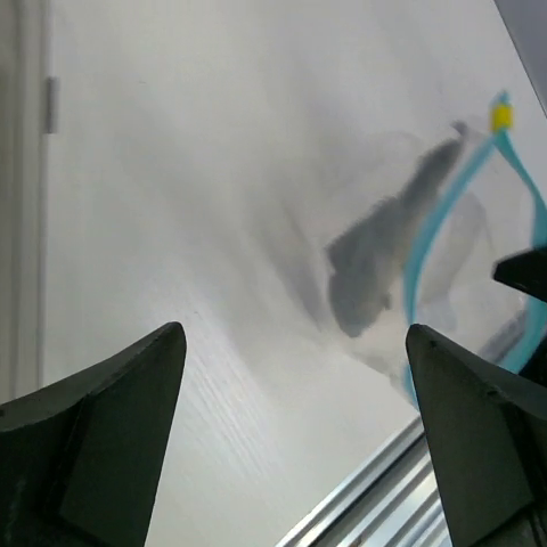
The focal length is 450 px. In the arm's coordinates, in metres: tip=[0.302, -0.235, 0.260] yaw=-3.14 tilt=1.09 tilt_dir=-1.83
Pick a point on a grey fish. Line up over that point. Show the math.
Grey fish: at (367, 256)
Going straight down, the gripper lands at: (167, 341)
Error right in the picture ~ 0.198 m
Error up in the picture ~ 0.092 m
Picture right, in the arm's axes = (cos(yaw), sin(yaw)) = (cos(-3.14), sin(-3.14)) = (-1.000, -0.002)
Picture up, in the arm's axes = (-sin(yaw), cos(yaw)) = (0.002, -1.000)
Move = error right * picture right + error up * picture up = 0.198 * (-1.000, -0.002) + 0.092 * (0.002, -1.000) = (-0.198, -0.092) m
Target = tip + move = (0.302, -0.235) + (-0.198, -0.092) = (0.104, -0.327) m
Length of the move = sqrt((-0.198)**2 + (-0.092)**2) = 0.218 m
Already lined up (within 0.02 m)? 0.218 >= 0.02, so no
